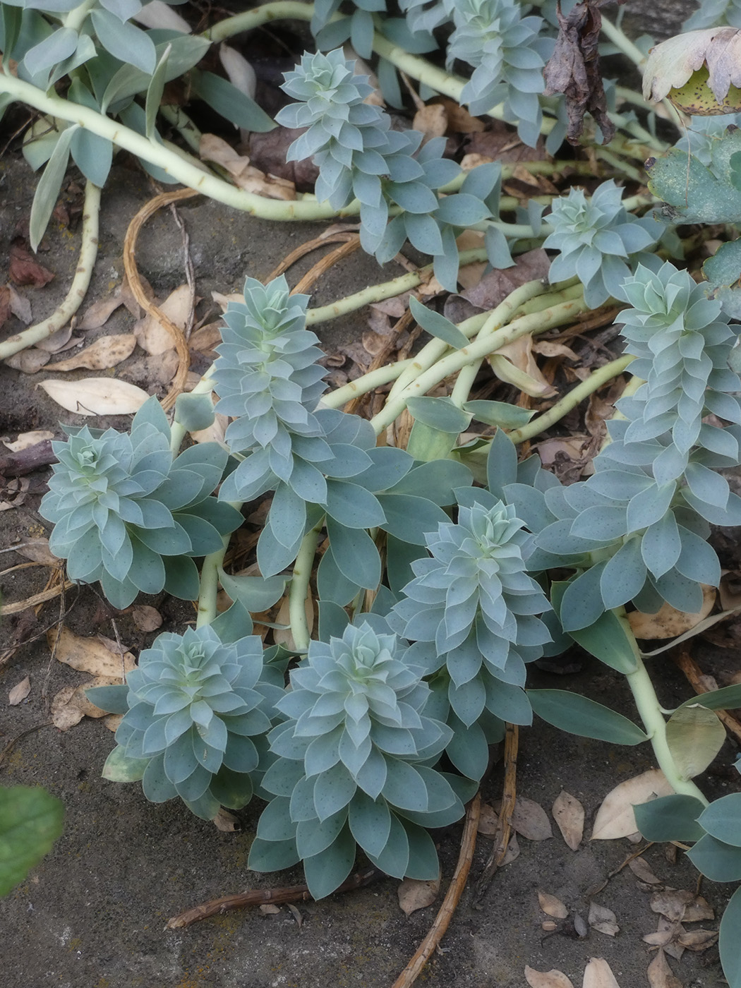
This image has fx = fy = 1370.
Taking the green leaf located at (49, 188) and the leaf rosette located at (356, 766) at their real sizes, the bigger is the leaf rosette.
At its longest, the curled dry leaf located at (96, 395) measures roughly 57 millimetres.
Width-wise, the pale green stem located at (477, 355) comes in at 9 millimetres.
